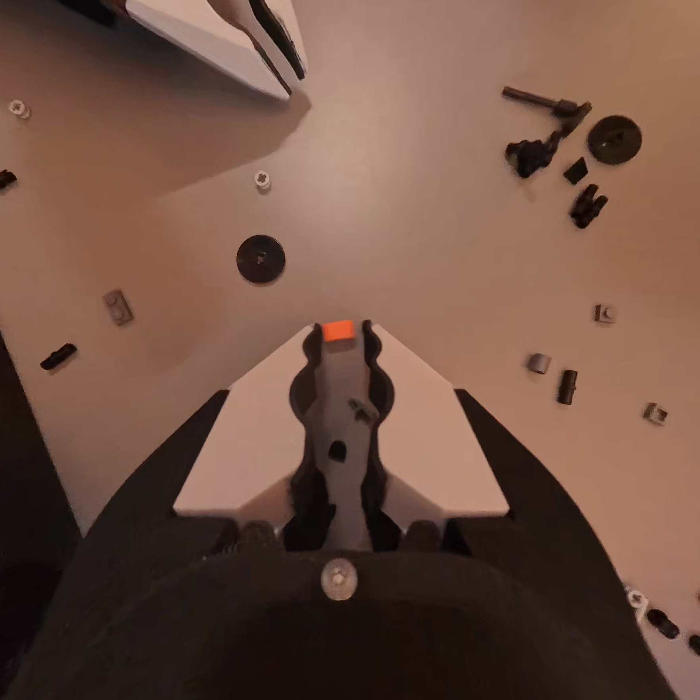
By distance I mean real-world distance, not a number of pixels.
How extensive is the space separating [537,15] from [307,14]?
11.7 centimetres

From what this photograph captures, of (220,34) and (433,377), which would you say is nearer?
(433,377)

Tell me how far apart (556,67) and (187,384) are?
243 millimetres

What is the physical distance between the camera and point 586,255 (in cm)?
16.0

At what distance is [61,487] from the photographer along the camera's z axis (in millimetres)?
150

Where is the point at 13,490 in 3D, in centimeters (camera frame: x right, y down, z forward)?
(-15.0, 6.3, 13.7)

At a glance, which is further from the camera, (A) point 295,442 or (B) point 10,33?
(B) point 10,33

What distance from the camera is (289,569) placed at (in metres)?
0.05

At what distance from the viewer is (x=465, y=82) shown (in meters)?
0.17

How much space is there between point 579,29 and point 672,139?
7.2 centimetres

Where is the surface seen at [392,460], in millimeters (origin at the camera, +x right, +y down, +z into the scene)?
(9, 25, 72)

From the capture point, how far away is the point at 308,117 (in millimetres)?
166

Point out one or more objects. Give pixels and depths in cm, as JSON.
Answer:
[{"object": "orange brick", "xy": [338, 330], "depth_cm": 15.0}]

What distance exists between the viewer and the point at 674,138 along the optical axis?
0.537 feet

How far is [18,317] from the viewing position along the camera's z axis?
6.20 inches

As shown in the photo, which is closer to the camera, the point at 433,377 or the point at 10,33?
the point at 433,377

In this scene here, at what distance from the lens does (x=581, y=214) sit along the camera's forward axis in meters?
0.16

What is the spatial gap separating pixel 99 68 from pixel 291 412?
217mm
